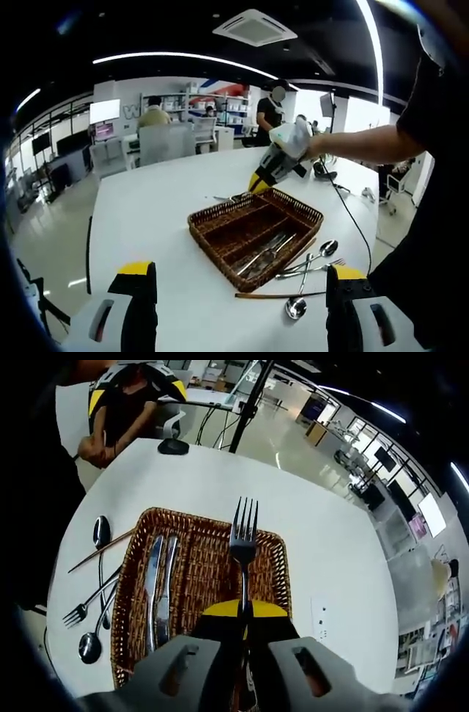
Input: Find the real distance, not the image one, between the slim steel fork near (244, 544) and the brown wicker tray near (275, 562).
Output: 16.6 cm
Input: Let me know the depth of the slim steel fork near (244, 544).
Output: 14.0 cm
Input: From the camera, how far is the brown wicker tray near (275, 562)?
Output: 28.7 cm
